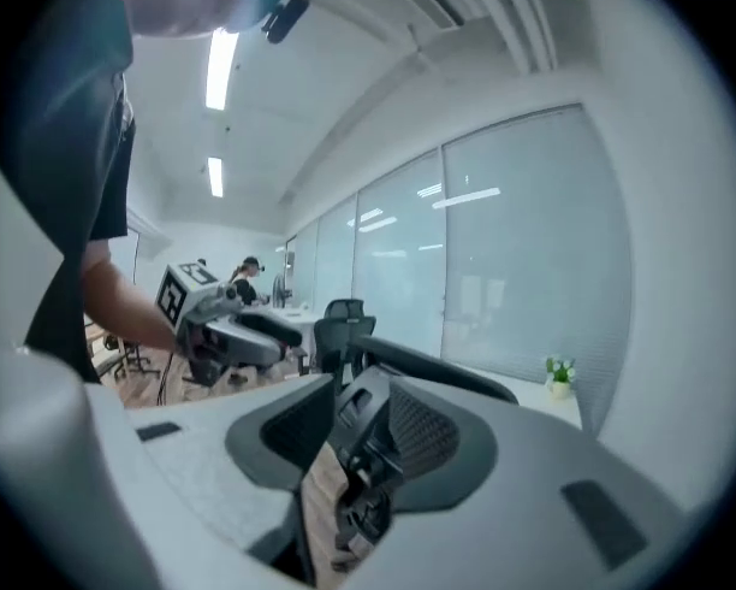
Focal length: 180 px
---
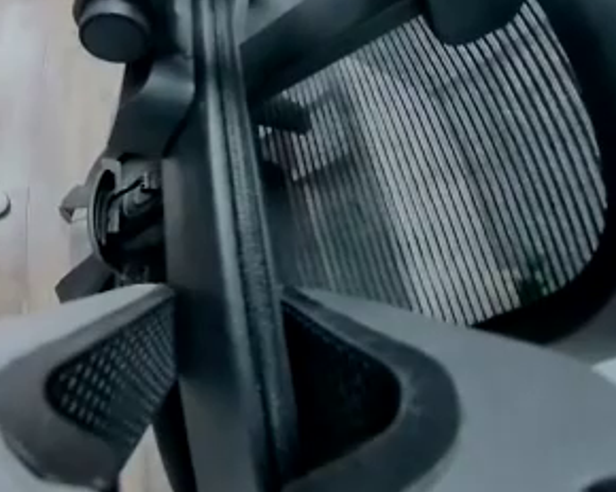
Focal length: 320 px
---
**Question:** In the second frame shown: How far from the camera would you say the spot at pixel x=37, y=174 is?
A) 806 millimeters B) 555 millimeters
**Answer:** A

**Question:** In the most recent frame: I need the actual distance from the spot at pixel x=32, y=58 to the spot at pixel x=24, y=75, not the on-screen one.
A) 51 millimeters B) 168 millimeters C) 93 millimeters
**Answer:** C

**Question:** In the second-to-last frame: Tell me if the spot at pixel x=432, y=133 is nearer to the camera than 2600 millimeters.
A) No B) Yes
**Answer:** B

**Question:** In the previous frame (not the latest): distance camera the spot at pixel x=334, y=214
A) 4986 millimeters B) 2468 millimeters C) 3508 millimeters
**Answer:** B

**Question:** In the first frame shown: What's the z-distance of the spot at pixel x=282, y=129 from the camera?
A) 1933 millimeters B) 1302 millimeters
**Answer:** A

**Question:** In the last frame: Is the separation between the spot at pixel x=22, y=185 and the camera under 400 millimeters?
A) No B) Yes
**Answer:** A

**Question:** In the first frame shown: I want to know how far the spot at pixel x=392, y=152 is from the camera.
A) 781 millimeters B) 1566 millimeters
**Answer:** B

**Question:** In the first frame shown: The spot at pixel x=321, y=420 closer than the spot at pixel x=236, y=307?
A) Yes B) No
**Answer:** A

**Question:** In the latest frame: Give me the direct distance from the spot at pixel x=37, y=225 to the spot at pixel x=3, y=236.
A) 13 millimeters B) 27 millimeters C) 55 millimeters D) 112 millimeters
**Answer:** D

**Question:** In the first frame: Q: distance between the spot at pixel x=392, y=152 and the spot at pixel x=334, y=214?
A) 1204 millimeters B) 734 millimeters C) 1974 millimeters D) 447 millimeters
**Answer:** A

